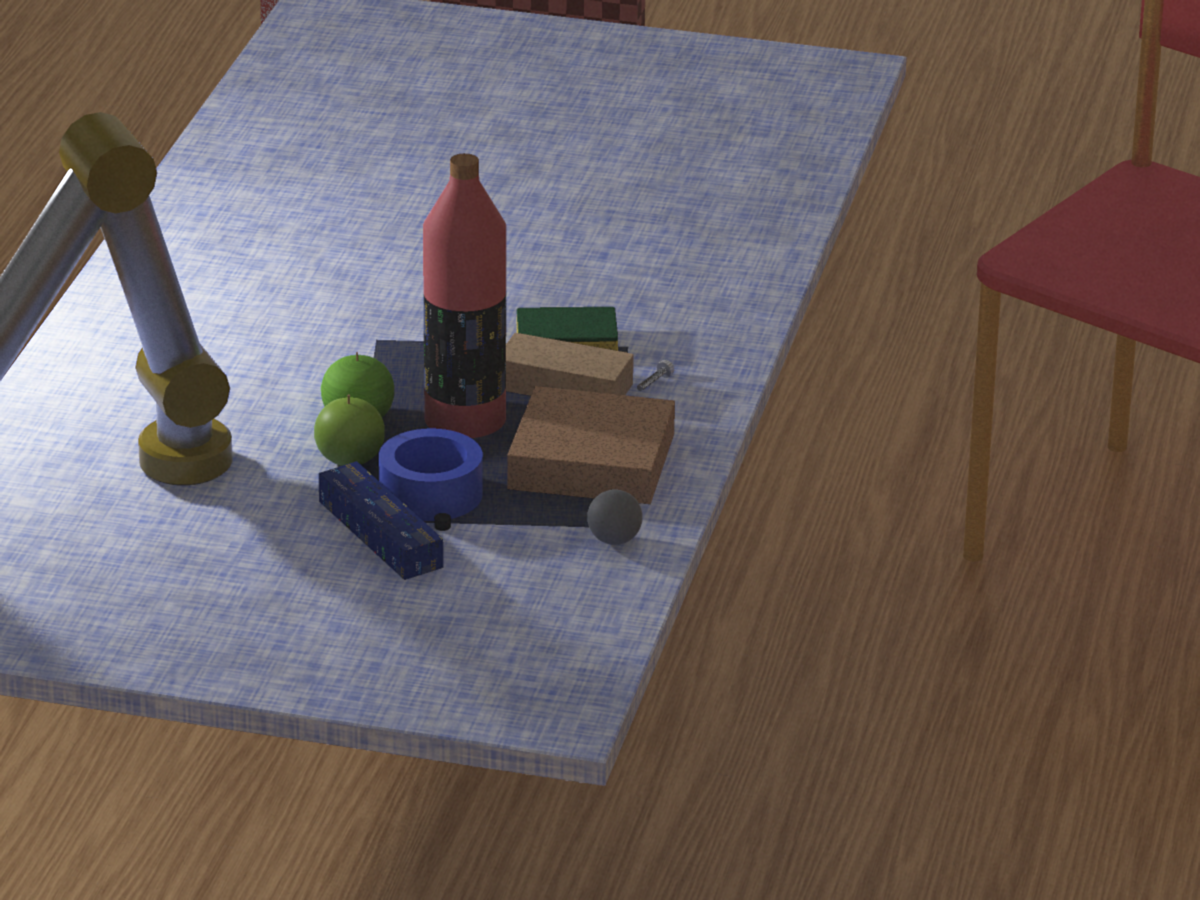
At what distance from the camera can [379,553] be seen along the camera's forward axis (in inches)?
177.27

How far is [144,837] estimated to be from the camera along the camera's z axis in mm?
5516

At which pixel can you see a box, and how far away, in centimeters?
(381, 520), 449.9 centimeters

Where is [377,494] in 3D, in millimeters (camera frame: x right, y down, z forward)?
(-229, 46, 4543)

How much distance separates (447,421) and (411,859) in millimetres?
947

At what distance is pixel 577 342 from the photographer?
190.88 inches

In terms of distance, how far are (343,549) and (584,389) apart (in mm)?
387

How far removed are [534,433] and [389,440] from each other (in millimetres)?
154

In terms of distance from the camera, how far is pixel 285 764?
5658 mm

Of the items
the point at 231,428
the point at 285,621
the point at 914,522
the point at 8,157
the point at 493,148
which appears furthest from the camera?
the point at 8,157

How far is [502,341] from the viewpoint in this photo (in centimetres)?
468.5

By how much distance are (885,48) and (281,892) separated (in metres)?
2.584

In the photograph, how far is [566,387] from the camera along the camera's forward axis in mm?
4774

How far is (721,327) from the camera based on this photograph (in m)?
4.933

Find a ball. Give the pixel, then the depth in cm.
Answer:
[614, 517], 449.7 cm

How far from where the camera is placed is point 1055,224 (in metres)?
5.978

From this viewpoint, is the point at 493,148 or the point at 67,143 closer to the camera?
the point at 67,143

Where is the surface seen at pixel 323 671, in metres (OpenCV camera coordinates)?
(-0.271, 0.217, 4.325)

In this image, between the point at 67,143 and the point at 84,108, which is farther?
the point at 84,108
